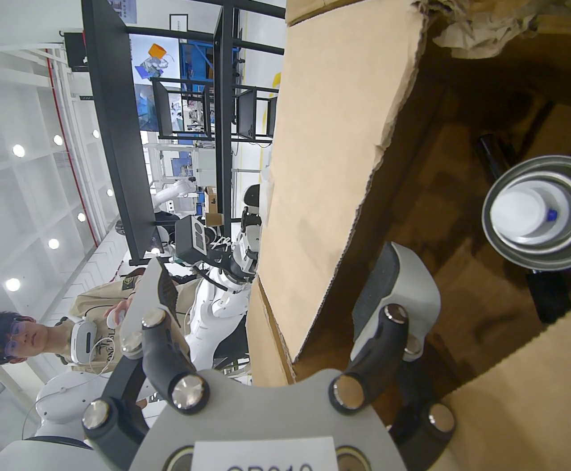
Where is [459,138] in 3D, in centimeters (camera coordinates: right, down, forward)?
(15.3, -8.5, 16.9)

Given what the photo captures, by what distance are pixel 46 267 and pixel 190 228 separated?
5.38 metres

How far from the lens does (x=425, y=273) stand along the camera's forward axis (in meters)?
0.08

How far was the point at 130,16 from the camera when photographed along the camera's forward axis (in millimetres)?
2203

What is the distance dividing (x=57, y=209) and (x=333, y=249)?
19.806ft

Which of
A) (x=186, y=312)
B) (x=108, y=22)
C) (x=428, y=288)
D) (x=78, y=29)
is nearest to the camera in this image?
(x=428, y=288)

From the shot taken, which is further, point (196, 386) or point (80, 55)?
point (80, 55)

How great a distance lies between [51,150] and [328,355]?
6114mm

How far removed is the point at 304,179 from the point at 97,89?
0.68m

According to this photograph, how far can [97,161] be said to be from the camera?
4.55 metres

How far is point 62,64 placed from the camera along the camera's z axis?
10.939 feet

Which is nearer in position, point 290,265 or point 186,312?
point 290,265

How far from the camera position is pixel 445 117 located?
0.18 meters

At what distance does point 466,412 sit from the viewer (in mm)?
65

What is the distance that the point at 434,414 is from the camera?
0.06 meters

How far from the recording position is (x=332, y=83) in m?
0.10

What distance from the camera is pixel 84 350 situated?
74.7 cm

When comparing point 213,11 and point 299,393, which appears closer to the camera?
point 299,393

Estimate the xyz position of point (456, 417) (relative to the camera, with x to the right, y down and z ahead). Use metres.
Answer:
(0.058, 0.058, 0.065)

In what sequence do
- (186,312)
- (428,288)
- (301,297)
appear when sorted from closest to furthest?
(428,288), (301,297), (186,312)

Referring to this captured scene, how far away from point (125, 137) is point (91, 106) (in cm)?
542.9

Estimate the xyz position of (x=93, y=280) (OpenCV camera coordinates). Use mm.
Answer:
(-3643, 823, 4130)

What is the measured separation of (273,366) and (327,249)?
158 mm
